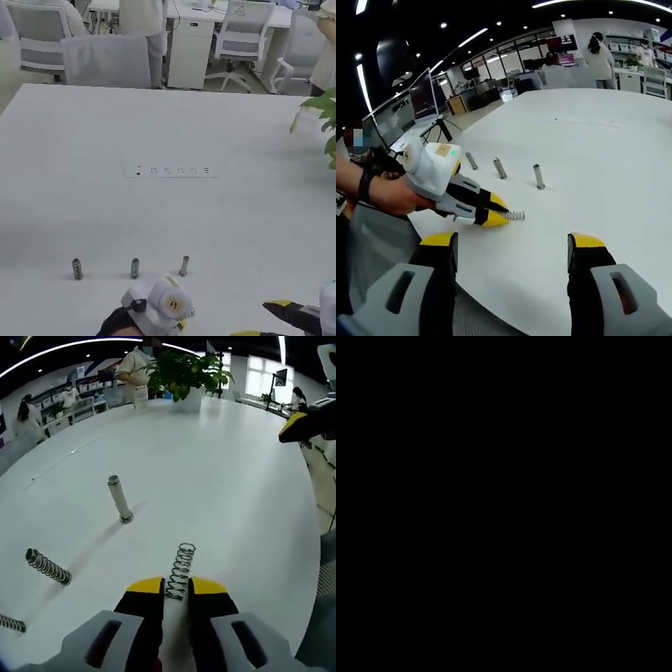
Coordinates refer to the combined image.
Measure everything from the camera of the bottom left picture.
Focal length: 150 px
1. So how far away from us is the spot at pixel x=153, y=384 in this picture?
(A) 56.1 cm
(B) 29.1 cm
A
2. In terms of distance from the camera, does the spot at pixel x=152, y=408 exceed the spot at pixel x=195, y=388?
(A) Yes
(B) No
A
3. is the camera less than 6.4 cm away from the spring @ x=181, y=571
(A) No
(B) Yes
A
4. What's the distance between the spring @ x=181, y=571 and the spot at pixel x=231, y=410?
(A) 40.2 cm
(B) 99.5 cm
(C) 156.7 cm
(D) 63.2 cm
B
